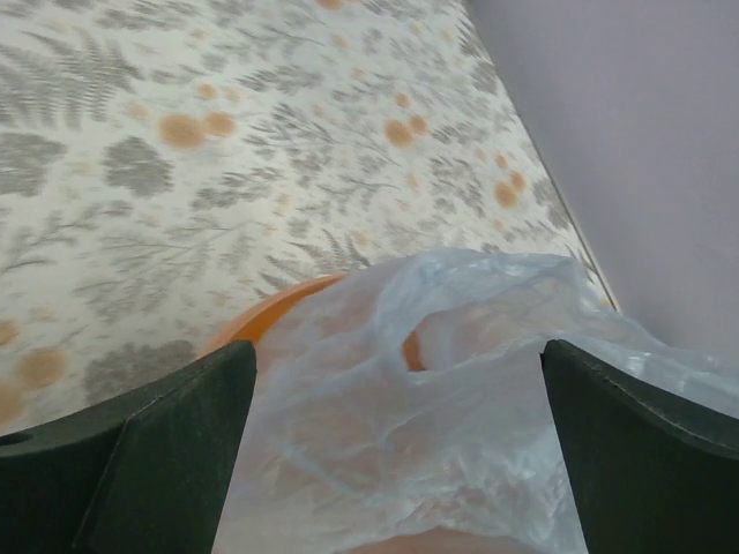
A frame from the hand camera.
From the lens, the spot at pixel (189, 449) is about 10.6 centimeters away.
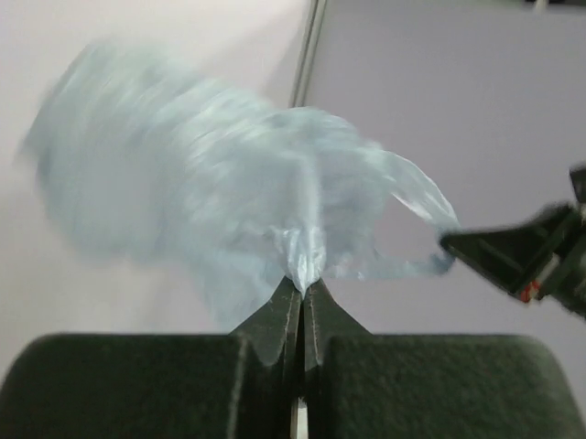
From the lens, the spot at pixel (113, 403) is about 3.1 centimeters away.
